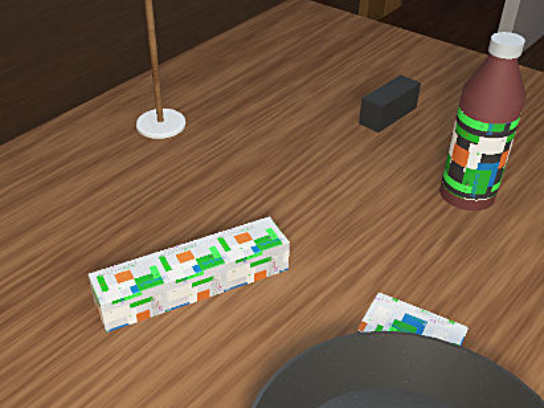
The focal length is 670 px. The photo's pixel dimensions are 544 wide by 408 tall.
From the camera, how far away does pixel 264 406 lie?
20.01 inches

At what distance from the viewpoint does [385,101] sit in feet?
2.808

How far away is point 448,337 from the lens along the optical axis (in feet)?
2.016

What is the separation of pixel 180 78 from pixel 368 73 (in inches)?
10.87

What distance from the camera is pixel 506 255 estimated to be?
0.700 meters

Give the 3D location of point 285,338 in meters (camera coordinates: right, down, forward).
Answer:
(0.011, 0.122, 0.608)

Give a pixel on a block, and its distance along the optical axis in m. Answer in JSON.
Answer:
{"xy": [389, 103], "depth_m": 0.856}

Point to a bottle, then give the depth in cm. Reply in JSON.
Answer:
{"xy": [485, 126], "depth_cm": 68.5}

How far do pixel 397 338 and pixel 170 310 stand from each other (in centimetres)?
21.2

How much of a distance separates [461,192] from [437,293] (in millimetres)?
138

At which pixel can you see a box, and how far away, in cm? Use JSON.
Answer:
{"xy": [188, 273], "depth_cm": 61.3}

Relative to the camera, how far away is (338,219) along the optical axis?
73.7 centimetres

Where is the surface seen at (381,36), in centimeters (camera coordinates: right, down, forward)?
(17.4, -26.8, 108.5)

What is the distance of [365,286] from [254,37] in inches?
22.02

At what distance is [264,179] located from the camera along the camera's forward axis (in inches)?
31.10

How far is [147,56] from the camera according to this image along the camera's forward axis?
253.3cm

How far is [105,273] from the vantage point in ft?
2.001
